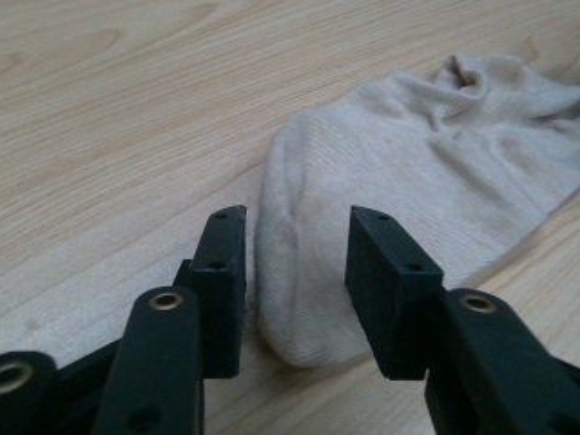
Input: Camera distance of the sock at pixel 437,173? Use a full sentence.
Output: Along the camera's viewing axis, the sock at pixel 437,173 is 0.141 metres out.
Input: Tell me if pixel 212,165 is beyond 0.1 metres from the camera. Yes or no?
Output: Yes
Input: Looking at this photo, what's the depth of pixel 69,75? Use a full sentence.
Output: The depth at pixel 69,75 is 0.152 metres.
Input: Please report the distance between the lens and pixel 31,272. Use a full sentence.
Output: In this image, the depth of pixel 31,272 is roughly 0.108 metres.
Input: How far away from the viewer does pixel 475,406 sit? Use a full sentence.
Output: Measured from the camera, pixel 475,406 is 0.054 metres away.
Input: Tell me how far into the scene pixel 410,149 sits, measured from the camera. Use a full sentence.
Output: Relative to the camera, pixel 410,149 sits at a depth of 0.148 metres.
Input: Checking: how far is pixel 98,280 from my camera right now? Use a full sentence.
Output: From where the picture was taken, pixel 98,280 is about 0.110 metres away.
